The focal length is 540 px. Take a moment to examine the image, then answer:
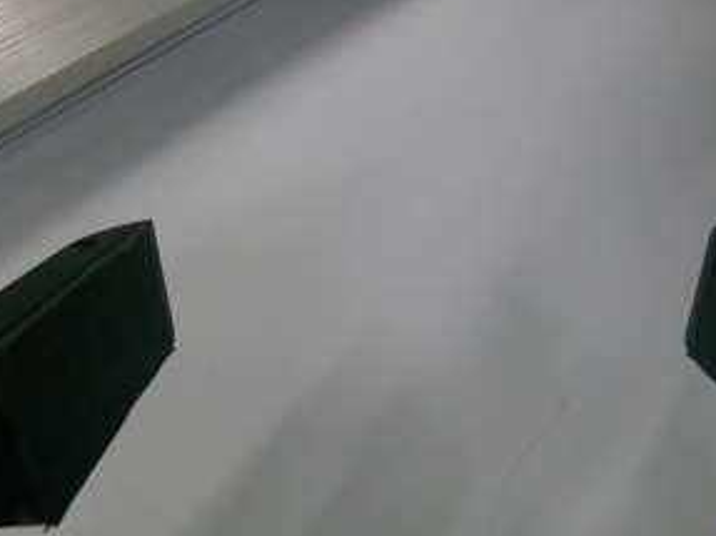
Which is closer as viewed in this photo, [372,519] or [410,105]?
[372,519]

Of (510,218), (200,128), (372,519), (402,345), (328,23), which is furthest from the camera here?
(328,23)

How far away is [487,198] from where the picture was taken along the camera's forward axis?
174mm

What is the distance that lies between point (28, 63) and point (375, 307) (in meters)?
0.151

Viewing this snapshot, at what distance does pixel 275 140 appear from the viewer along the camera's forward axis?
19.1 centimetres

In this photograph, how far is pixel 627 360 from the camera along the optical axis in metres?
0.142

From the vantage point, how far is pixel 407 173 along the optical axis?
0.594 feet

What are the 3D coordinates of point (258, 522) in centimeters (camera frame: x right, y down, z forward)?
(-2.3, 5.8, 12.6)

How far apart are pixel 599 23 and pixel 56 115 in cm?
21.8

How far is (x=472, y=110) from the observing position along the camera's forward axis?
0.196 meters

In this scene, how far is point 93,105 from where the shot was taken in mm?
203

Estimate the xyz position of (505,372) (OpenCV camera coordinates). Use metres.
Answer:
(0.039, 0.028, 0.142)

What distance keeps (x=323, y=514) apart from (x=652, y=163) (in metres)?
0.153

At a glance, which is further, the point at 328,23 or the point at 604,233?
the point at 328,23

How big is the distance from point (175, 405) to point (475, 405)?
0.251ft

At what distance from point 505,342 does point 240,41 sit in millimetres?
162

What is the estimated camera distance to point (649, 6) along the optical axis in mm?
229

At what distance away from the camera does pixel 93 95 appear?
20.3 centimetres

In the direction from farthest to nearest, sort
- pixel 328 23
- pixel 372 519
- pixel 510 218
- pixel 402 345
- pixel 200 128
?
pixel 328 23
pixel 200 128
pixel 510 218
pixel 402 345
pixel 372 519

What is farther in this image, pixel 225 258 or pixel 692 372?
pixel 225 258

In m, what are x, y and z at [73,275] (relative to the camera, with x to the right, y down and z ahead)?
(-0.038, 0.001, 0.075)

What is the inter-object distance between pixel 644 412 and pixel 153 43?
20.7 centimetres

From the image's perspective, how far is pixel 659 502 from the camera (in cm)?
12.3
